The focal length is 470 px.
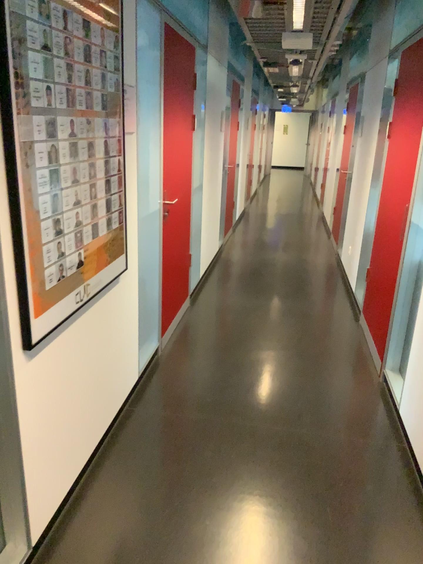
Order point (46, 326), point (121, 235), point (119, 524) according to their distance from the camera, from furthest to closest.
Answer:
point (121, 235) > point (119, 524) > point (46, 326)

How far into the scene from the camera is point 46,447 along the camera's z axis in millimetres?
1709

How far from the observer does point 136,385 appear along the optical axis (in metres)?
2.90

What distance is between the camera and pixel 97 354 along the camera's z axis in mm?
2150

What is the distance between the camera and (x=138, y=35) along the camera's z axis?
251 centimetres

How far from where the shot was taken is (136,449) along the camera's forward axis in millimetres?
2340

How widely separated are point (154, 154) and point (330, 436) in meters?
1.91

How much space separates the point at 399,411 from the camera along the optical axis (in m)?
2.63

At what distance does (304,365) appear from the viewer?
3240 millimetres

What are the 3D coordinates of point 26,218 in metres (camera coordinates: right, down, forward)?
(-0.55, -0.17, 1.40)

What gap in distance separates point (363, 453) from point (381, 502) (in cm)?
33

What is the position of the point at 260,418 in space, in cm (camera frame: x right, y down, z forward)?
(28, 80, 263)

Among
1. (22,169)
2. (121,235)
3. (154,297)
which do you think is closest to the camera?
(22,169)

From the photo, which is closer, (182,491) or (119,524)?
(119,524)

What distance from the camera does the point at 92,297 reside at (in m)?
2.01

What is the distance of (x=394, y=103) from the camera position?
11.2 feet

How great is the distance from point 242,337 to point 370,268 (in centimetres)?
108

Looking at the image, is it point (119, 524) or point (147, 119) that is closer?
point (119, 524)

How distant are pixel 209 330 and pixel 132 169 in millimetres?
1809

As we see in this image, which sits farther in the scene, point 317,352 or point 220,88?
point 220,88

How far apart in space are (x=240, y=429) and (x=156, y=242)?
4.20ft

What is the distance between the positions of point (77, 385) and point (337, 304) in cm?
301

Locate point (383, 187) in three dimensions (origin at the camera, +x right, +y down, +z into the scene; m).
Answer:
(1.28, -0.66, 3.51)
